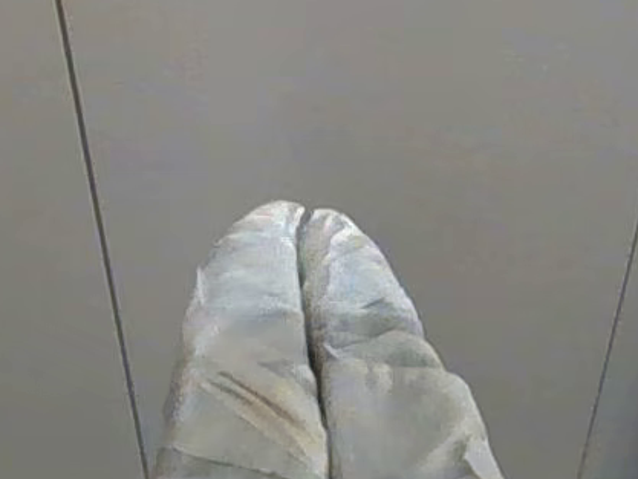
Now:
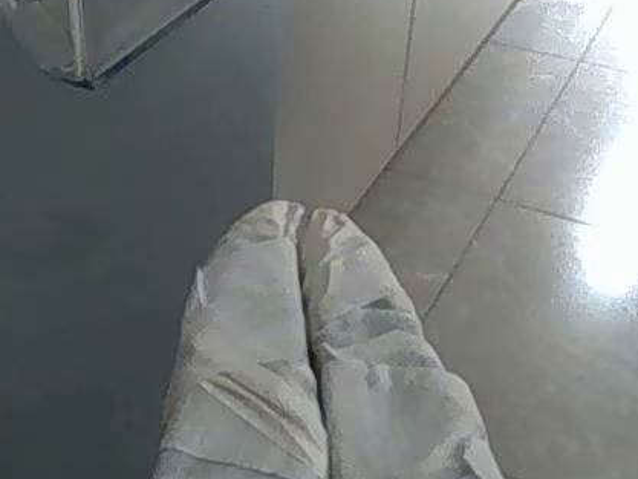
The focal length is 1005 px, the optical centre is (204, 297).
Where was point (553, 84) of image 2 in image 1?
out of view
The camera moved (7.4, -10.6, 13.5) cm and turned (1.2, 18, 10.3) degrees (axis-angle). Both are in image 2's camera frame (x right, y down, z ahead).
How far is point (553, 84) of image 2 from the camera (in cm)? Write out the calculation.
In image 1: out of view, so can't triangulate
Depth ≈ 178.8 cm
